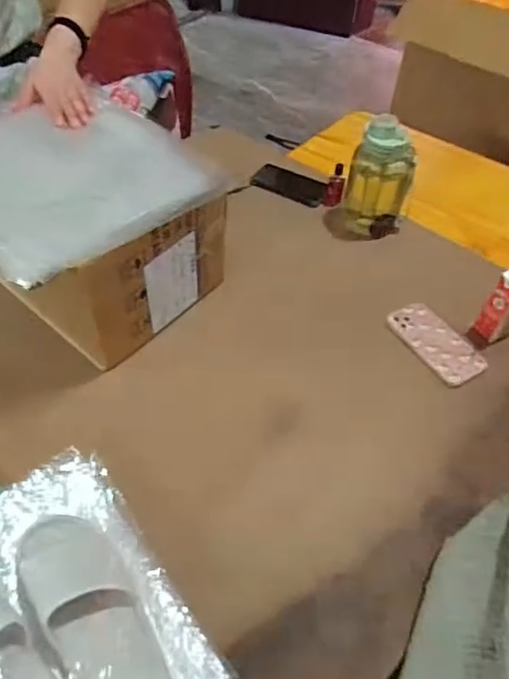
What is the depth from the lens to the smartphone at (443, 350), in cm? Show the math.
Edges: (400, 308), (473, 378)
Actual size across the line of sight ≈ 16.4 cm
Size in the image = √((473 - 400)² + (378 - 308)²) = 101 px
Focal length ≈ 540 px
Distance = focal length · actual size / size in the image = 540 · 16.4 / 101 = 87.7 cm
